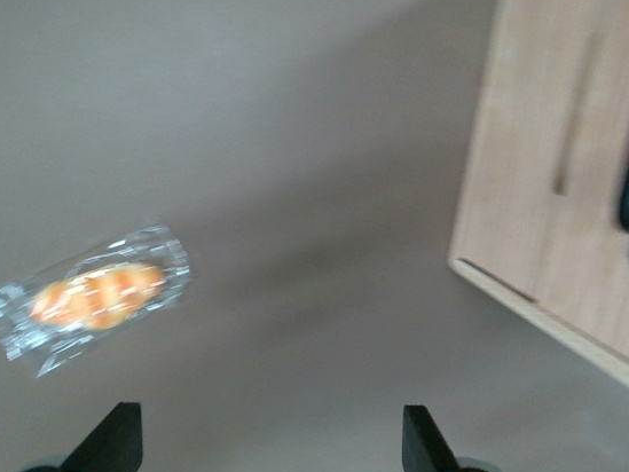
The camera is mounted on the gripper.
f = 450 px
- the depth at point (x=533, y=104)? Reply in plain English.
- The camera is 407 millimeters from point (x=533, y=104).
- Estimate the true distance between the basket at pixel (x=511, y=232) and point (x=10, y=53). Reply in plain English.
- I don't see the basket anywhere in the frame.
- In the actual world, point (x=339, y=47) is how far from point (x=165, y=303)? Reply in plain English.
- Around 319 millimeters, point to point.
- Point to the roll, then give the depth in mm.
- (x=94, y=297), 450 millimeters
